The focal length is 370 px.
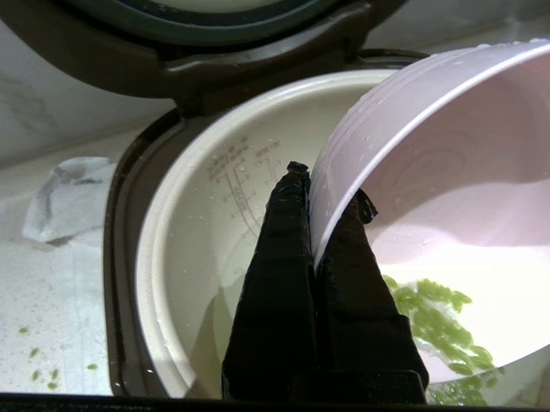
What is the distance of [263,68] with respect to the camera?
0.247m

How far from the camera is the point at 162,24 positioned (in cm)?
20.5

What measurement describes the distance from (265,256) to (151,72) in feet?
0.552

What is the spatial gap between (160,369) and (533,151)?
169mm

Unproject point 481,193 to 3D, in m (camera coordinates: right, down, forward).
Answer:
(0.088, -0.005, 0.158)

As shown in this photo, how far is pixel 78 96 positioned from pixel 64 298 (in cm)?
22.7

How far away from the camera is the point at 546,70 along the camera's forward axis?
0.118 meters

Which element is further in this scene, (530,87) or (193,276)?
(193,276)

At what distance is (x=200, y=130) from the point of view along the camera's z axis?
248 mm

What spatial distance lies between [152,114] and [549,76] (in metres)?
0.437

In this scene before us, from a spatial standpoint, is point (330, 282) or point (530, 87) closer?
point (330, 282)

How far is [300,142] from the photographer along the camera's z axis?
0.911 ft

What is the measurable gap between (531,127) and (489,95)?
2.1 centimetres

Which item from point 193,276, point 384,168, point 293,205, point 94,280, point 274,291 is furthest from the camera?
point 94,280

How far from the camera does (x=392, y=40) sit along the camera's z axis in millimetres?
506

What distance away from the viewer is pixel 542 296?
0.146 m

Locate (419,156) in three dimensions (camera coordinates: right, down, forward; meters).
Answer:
(0.058, -0.020, 0.152)

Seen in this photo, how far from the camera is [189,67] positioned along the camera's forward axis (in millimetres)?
223

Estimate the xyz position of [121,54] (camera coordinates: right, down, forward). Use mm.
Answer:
(-83, -82, 202)

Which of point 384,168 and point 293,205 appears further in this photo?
point 384,168

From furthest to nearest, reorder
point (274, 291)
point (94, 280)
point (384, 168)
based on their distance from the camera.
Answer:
point (94, 280) → point (384, 168) → point (274, 291)

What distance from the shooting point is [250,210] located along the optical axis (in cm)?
28.9

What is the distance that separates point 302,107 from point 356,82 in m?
0.039
